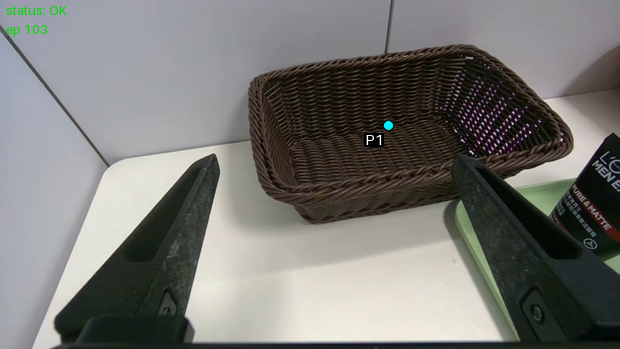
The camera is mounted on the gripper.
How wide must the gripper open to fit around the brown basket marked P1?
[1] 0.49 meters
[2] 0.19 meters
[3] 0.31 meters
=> 2
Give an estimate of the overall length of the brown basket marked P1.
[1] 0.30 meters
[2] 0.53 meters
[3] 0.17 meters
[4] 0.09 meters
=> 1
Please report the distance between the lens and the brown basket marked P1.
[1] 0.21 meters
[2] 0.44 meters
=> 2
